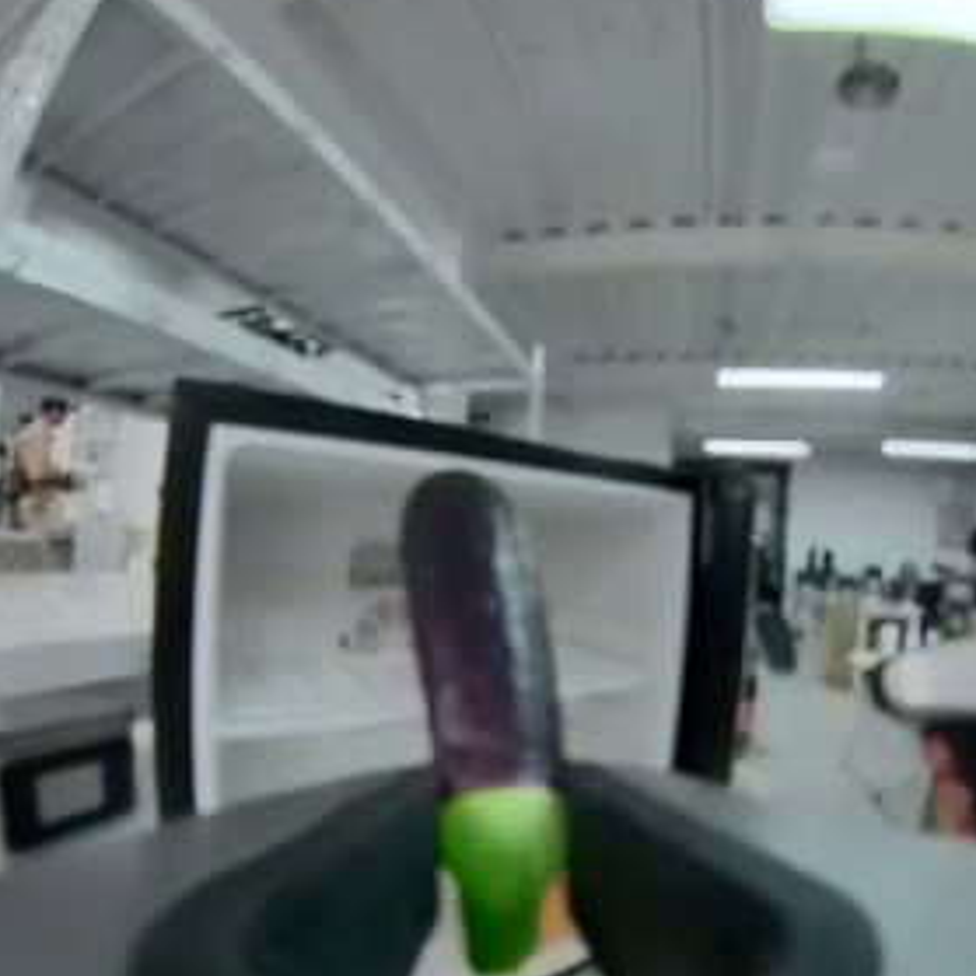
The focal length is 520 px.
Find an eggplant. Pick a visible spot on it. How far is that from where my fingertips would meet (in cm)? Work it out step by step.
Where the fingertips would meet: at (531, 749), depth ≈ 11.0 cm
Eggplant: at (470, 571), depth ≈ 11.2 cm
Ahead = object depth − fingertip depth = 11.2 − 11.0 = 0.2 cm
Right of the fingertips ≈ -1.3 cm
Down from the fingertips ≈ -4.0 cm
Distance = √(ahead² + right² + down²) = √(0.2² + (-1.3)² + (-4.0)²) = 4.2 cm
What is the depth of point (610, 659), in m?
0.489
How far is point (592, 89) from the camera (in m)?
1.707
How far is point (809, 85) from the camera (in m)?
1.472
